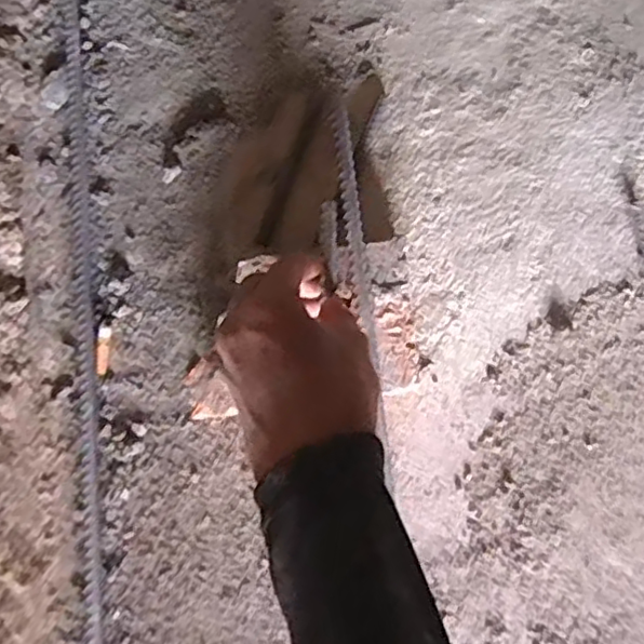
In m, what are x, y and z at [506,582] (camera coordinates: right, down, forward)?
(0.130, 0.172, 0.465)

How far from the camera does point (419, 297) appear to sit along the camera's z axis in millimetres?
468

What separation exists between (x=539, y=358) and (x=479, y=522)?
0.387ft

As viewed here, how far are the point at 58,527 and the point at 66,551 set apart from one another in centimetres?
1.7

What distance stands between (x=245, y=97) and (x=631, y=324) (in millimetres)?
337

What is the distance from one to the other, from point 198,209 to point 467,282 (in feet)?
0.690

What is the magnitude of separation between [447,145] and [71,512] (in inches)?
14.62

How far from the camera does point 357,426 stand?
1.030 ft

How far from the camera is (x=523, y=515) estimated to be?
0.459m

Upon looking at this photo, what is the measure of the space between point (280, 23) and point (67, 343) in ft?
0.933

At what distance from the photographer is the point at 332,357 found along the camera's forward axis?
33.0cm

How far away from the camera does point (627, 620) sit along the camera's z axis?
17.53 inches

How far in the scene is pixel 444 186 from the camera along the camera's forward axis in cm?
46.2

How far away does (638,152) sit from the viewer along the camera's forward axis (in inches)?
16.82

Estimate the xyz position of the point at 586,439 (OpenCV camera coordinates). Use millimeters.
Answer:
(186, 81, 445)

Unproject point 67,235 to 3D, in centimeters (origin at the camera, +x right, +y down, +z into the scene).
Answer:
(-18.2, -7.3, 53.7)

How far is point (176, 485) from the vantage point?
1.705 ft

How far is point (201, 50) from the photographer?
1.686 feet
